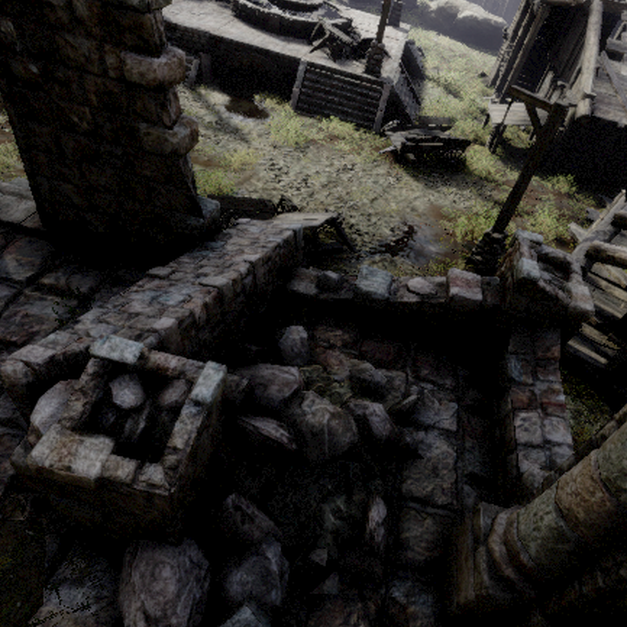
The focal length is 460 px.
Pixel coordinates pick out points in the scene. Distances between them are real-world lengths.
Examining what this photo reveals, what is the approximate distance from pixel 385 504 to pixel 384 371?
2.47 metres

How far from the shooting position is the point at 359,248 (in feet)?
45.5

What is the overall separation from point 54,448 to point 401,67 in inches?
937

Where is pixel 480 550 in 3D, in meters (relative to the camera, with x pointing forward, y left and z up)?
(4.76, -1.82, -2.60)

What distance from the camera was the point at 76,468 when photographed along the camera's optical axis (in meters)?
4.19

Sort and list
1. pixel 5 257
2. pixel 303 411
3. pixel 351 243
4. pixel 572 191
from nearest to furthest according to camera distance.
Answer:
1. pixel 303 411
2. pixel 5 257
3. pixel 351 243
4. pixel 572 191

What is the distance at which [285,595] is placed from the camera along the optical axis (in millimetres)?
5046

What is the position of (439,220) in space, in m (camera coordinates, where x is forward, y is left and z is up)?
(15.83, -4.34, 3.09)

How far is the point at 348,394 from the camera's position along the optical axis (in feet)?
24.1

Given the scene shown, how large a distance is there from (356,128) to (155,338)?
56.0 ft

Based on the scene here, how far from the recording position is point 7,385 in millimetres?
5426

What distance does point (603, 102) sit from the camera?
18.9 meters

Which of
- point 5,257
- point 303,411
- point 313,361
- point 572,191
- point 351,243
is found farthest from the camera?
point 572,191

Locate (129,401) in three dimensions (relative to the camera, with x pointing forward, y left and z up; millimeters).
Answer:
(4697, 1816, -903)

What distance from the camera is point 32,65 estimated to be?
7217 millimetres

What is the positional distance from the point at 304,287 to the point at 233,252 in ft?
4.94

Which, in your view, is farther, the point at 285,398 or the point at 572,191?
the point at 572,191

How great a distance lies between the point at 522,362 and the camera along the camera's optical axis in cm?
741

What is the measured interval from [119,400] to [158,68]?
4689 millimetres

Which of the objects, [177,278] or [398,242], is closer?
[177,278]

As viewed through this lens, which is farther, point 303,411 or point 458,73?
point 458,73

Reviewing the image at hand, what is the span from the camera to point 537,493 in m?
4.86

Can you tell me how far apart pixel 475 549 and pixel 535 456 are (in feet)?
5.97
